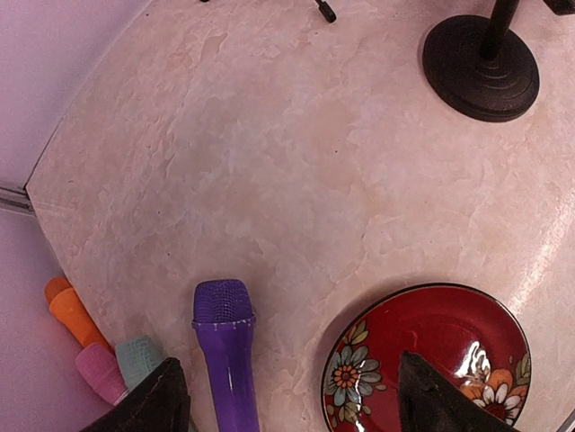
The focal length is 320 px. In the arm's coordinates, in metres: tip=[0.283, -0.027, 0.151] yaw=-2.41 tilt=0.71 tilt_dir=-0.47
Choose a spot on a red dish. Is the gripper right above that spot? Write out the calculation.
Red dish: pixel (462, 330)
Where the gripper would land: (348, 318)
Error right in the picture ≈ 0.086 m
Error up in the picture ≈ -0.014 m
Picture right, in the arm's axes = (cos(yaw), sin(yaw)) = (cos(-2.41), sin(-2.41)) = (-0.744, -0.668)
Picture up, in the arm's axes = (-sin(yaw), cos(yaw)) = (0.668, -0.744)
Move = error right × picture right + error up × picture up = 0.086 × (-0.744, -0.668) + (-0.014) × (0.668, -0.744) = (-0.073, -0.047) m
New position = tip + move = (0.283, -0.027) + (-0.073, -0.047) = (0.210, -0.074) m
Length of the move = √((-0.073)² + (-0.047)²) = 0.087 m
Lined up (within 0.02 m)? 0.087 ≥ 0.02, so no
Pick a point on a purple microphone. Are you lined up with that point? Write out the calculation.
Purple microphone: pixel (225, 319)
Where the gripper would land: (348, 318)
Error right in the picture ≈ -0.080 m
Error up in the picture ≈ 0.003 m
Picture right, in the arm's axes = (cos(yaw), sin(yaw)) = (cos(-2.41), sin(-2.41)) = (-0.744, -0.668)
Picture up, in the arm's axes = (-sin(yaw), cos(yaw)) = (0.668, -0.744)
Move = error right × picture right + error up × picture up = -0.080 × (-0.744, -0.668) + 0.003 × (0.668, -0.744) = (0.062, 0.051) m
New position = tip + move = (0.283, -0.027) + (0.062, 0.051) = (0.345, 0.024) m
Length of the move = √(0.062² + 0.051²) = 0.080 m
Lined up (within 0.02 m)? 0.080 ≥ 0.02, so no
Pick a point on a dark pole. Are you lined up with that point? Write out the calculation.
Dark pole: pixel (491, 49)
Where the gripper would land: (348, 318)
Error right in the picture ≈ 0.145 m
Error up in the picture ≈ 0.205 m
Picture right, in the arm's axes = (cos(yaw), sin(yaw)) = (cos(-2.41), sin(-2.41)) = (-0.744, -0.668)
Picture up, in the arm's axes = (-sin(yaw), cos(yaw)) = (0.668, -0.744)
Move = error right × picture right + error up × picture up = 0.145 × (-0.744, -0.668) + 0.205 × (0.668, -0.744) = (0.029, -0.249) m
New position = tip + move = (0.283, -0.027) + (0.029, -0.249) = (0.312, -0.276) m
Length of the move = √(0.029² + (-0.249)²) = 0.251 m
Lined up (within 0.02 m)? 0.251 ≥ 0.02, so no
